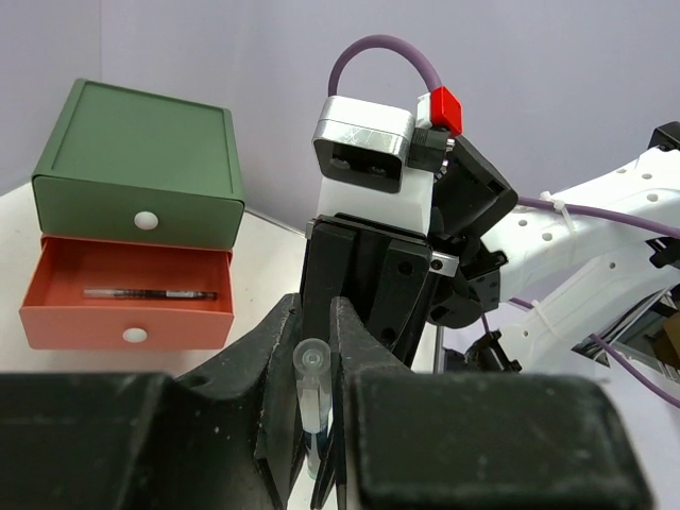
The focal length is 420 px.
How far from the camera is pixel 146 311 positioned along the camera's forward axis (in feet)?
1.273

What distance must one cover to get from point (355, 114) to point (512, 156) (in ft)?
1.856

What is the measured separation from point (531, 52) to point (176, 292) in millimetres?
571

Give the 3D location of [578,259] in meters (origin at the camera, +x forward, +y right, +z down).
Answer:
(0.348, 0.207, 0.001)

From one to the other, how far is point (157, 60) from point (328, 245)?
2.245ft

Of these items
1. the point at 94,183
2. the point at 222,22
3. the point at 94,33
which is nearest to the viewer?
the point at 94,183

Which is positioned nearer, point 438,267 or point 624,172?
point 438,267

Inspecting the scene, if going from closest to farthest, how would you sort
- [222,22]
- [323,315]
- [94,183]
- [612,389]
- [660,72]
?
[323,315] < [94,183] < [660,72] < [222,22] < [612,389]

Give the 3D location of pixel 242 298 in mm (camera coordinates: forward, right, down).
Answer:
(626, -134, 58)

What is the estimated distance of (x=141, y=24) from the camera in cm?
68.8

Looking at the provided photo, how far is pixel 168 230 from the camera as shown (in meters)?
0.427

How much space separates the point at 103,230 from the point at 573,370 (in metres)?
0.786

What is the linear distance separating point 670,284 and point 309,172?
55.3 cm

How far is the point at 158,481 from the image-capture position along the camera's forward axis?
3.8 cm

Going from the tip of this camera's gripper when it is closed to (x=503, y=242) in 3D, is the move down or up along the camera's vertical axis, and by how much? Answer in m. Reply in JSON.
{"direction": "up", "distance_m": 0.030}

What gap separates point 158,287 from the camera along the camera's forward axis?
0.486m

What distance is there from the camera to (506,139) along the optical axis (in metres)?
0.651

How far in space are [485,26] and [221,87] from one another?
42.8 cm

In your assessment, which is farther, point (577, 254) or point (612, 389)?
point (612, 389)

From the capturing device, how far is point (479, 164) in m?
0.255

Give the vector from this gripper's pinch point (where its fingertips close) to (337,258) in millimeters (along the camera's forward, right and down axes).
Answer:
(52, 8, -17)

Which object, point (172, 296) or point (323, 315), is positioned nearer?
point (323, 315)

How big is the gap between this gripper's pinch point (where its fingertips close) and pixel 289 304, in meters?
0.018

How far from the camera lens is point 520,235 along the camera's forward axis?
33.2 centimetres

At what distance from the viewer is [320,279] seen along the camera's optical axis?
203 mm

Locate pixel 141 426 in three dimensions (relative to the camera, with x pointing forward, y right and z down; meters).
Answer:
(0.034, -0.016, 0.014)

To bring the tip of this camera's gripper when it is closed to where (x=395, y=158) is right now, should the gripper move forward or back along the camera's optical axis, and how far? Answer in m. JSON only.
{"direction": "forward", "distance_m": 0.028}
